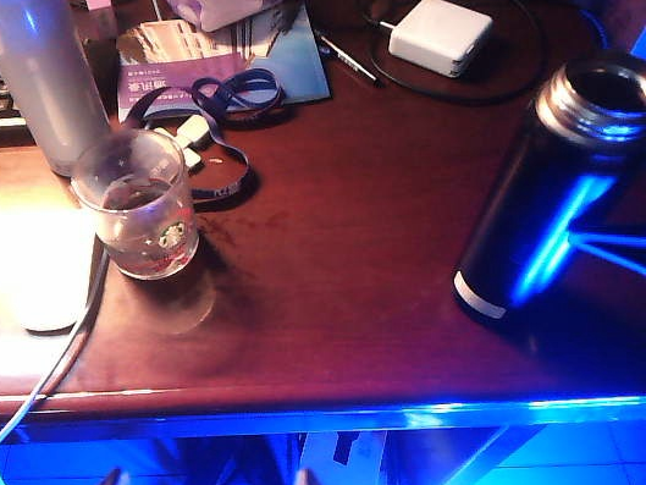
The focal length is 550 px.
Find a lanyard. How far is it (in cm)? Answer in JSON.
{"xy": [225, 108], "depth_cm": 54.2}
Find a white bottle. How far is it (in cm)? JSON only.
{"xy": [33, 64], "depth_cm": 40.8}
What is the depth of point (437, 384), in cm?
38.8
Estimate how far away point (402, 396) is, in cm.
38.5
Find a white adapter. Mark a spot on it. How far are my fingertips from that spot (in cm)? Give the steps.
Where the fingertips would meet: at (211, 478), depth ≈ 9.5 cm
White adapter: at (441, 34), depth ≈ 56.1 cm
Ahead = object depth − fingertip depth = 56.1 − 9.5 = 46.6 cm
Right of the fingertips ≈ 18.6 cm
Down from the fingertips ≈ -26.0 cm
Straight-line distance = √(ahead² + right² + down²) = √(46.6² + 18.6² + (-26.0)²) = 56.5 cm
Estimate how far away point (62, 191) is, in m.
0.499
